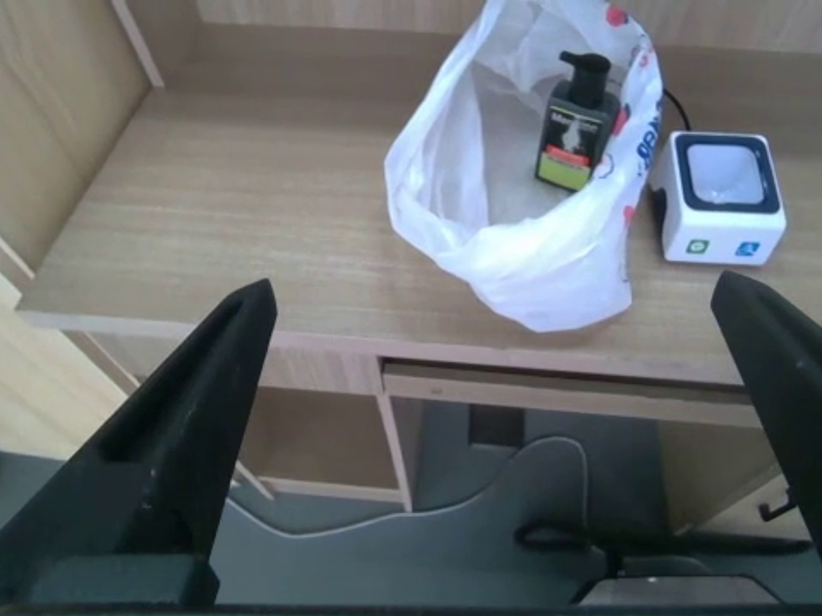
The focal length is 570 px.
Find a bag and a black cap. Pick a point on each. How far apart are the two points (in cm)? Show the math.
Bag: at (525, 237), depth ≈ 42.2 cm
Black cap: at (589, 62), depth ≈ 48.4 cm
Difference in the image plane ≈ 17.1 cm
Depth difference = 48.4 - 42.2 = 6.2 cm
Distance = √(difference in the image plane² + depth difference²) = √(17.1² + 6.2²) = 18.2 cm
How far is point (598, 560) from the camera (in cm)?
104.5
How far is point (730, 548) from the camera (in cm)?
106.0
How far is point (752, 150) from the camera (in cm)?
52.5
